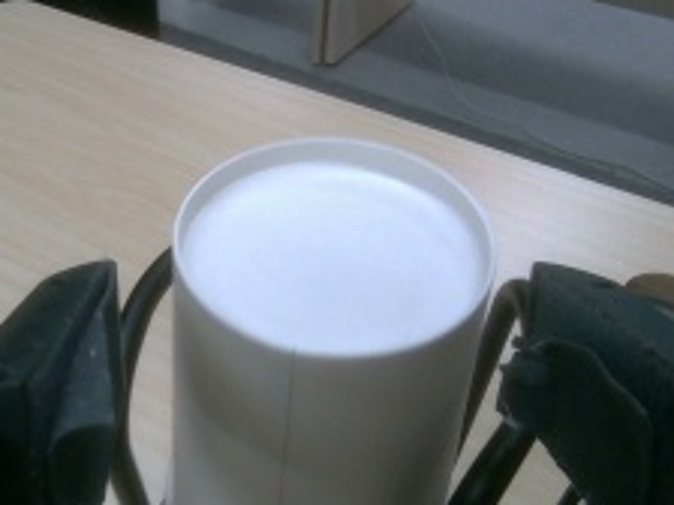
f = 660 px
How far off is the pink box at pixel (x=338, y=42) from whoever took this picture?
I can't spot any pink box.
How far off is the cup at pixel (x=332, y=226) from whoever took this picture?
0.13 metres.
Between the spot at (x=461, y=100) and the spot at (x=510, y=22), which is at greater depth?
The spot at (x=510, y=22).
